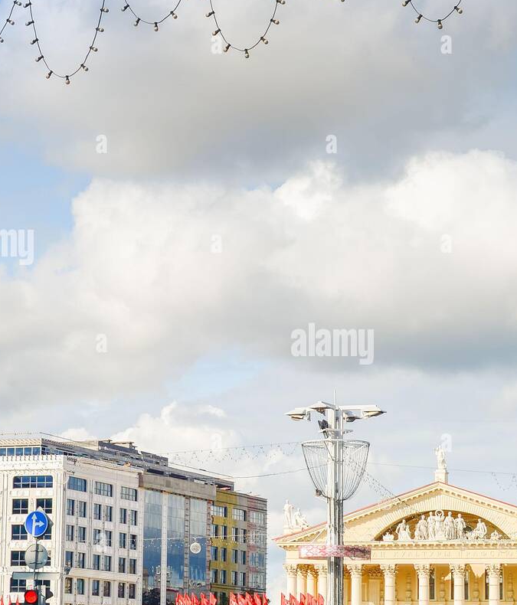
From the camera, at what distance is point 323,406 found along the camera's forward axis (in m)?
54.6

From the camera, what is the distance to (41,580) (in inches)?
1259

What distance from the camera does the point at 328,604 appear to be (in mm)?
62260

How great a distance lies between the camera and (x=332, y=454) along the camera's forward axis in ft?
179

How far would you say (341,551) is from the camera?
51.7 metres

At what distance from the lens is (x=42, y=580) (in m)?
32.1

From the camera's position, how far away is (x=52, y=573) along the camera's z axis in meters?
34.9

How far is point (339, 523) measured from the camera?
54.5 m
